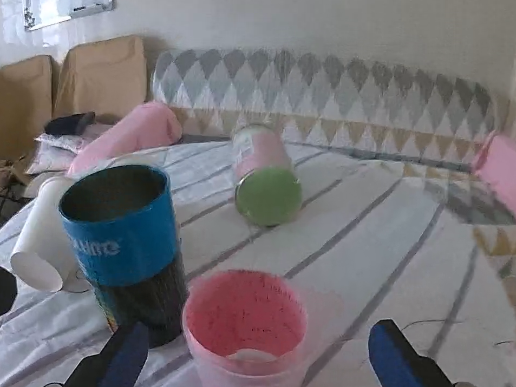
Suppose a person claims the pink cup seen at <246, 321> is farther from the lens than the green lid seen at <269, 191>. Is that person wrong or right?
Wrong.
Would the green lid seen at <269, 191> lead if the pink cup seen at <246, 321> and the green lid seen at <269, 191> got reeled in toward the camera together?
No.
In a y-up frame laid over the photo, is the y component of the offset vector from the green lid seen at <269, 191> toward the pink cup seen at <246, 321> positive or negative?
Negative.
